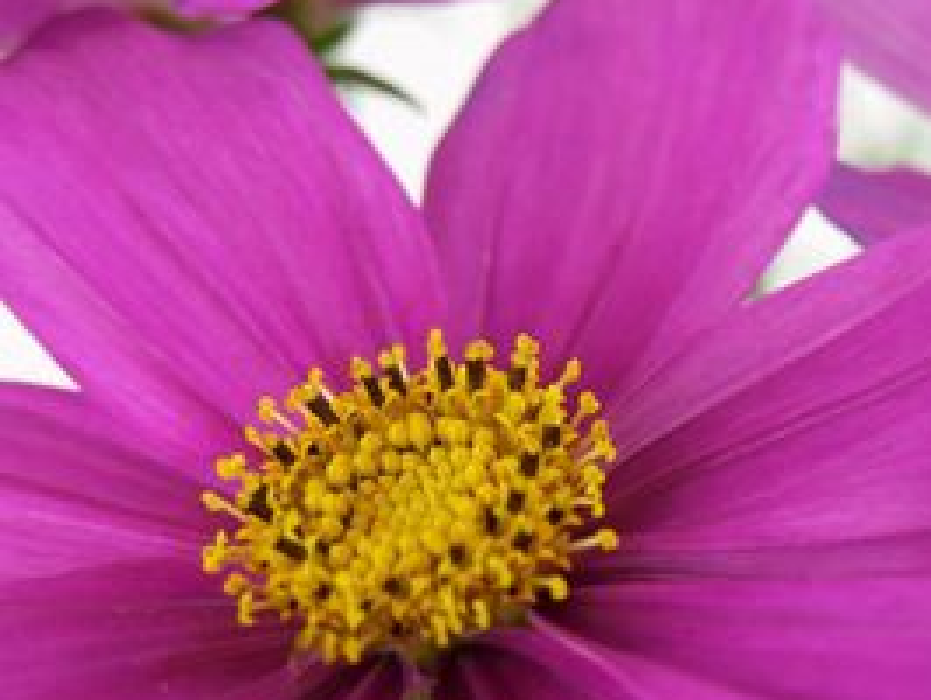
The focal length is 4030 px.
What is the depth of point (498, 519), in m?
0.163
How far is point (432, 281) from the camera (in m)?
0.173
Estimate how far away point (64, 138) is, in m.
0.169
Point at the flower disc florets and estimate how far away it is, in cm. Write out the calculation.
Pixel: (414, 502)
Edges: (208, 565), (610, 439)
Apparent size = √((610 − 208)² + (565 − 439)²) = 421 px
Real size ≈ 1.7 cm
Depth = focal length × real size / apparent size = 4030 × 1.7 / 421 = 16.3 cm
